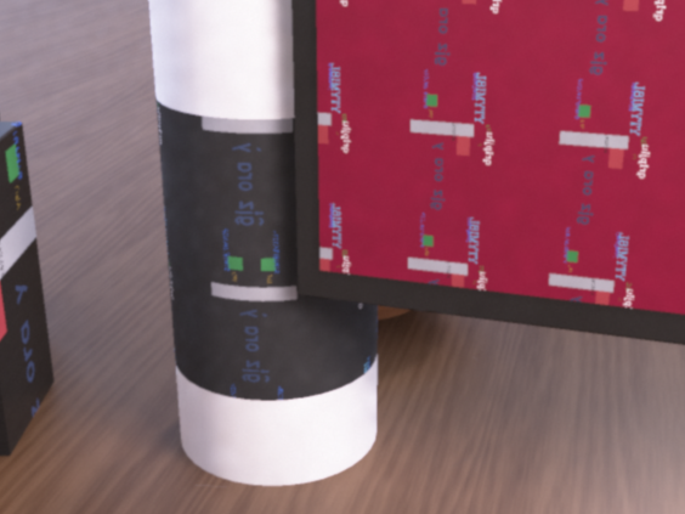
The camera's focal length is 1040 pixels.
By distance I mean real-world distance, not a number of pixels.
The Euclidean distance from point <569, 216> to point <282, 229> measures 4.2 inches.
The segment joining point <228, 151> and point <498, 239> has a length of 4.0 inches.
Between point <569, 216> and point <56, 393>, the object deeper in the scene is point <56, 393>.
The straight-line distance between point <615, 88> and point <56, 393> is 12.2 inches.
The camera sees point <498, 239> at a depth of 14.1 inches.
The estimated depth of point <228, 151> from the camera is 15.0 inches.
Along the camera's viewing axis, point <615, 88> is 12.9 inches out.
